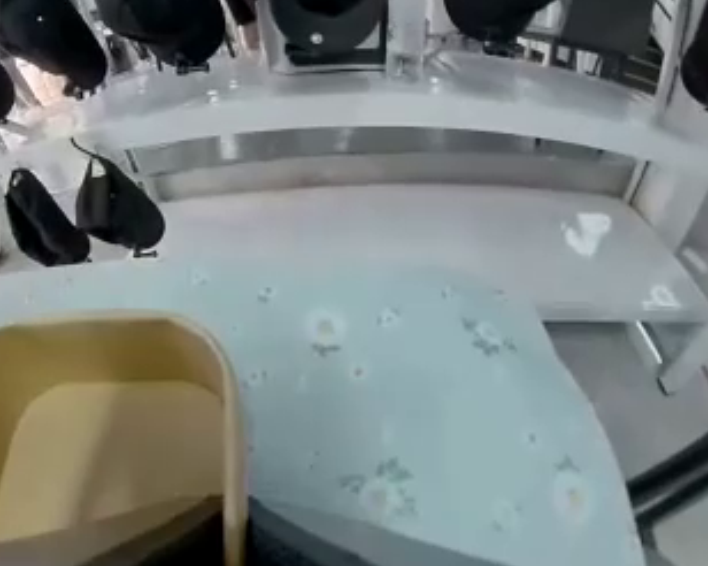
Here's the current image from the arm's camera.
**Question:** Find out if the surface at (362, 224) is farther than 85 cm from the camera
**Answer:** Yes

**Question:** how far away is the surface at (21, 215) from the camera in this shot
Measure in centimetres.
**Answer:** Roughly 48.5 cm

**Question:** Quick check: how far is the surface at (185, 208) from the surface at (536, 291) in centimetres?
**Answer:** Roughly 116.2 cm

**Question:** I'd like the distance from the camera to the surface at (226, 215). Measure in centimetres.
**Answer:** Roughly 113.6 cm

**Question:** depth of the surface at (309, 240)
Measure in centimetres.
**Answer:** Roughly 105.4 cm

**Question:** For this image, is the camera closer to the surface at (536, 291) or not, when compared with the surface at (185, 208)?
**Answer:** Yes

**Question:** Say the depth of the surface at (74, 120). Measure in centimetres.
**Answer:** Roughly 50.9 cm

